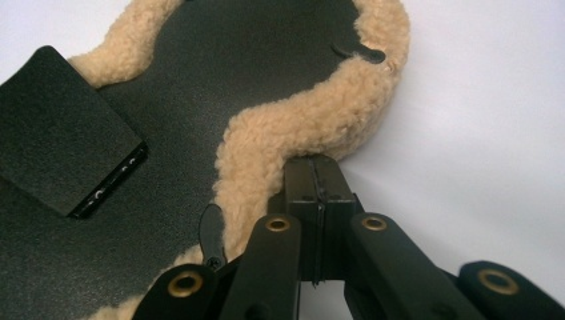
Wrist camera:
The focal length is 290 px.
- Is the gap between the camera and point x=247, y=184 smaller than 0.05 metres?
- no
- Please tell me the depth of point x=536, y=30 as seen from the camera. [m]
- About 0.149 metres from the camera.
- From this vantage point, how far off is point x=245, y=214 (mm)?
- Around 95 millimetres.
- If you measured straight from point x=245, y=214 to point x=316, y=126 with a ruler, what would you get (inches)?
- It comes to 1.5 inches.
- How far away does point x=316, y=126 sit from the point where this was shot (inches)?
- I'd say 3.9 inches.
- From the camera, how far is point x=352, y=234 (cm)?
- I'd say 6.7 centimetres.
